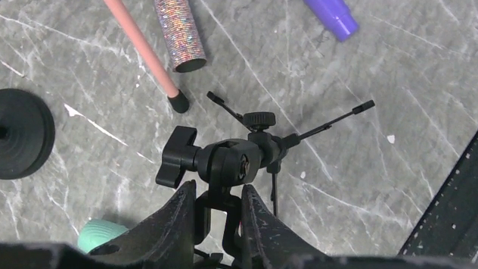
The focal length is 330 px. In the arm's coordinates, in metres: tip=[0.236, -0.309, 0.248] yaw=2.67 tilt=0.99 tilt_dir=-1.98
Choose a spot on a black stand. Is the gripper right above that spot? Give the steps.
Black stand: at (7, 129)
Spot straight below the gripper: (221, 188)
Offset right in the picture ~ -0.298 m
Offset up in the picture ~ 0.065 m
Picture right, in the arm's axes = (cos(yaw), sin(yaw)) = (cos(2.67), sin(2.67)) = (-0.891, 0.454)
Picture up, in the arm's axes = (-sin(yaw), cos(yaw)) = (-0.454, -0.891)
Move = offset right * picture right + offset up * picture up = -0.298 * (-0.891, 0.454) + 0.065 * (-0.454, -0.891) = (0.236, -0.193) m
Target = tip + move = (0.236, -0.309) + (0.236, -0.193) = (0.472, -0.502) m
Distance to move = sqrt(0.236**2 + (-0.193)**2) = 0.305 m
Lined up (within 0.02 m)? 0.305 >= 0.02, so no
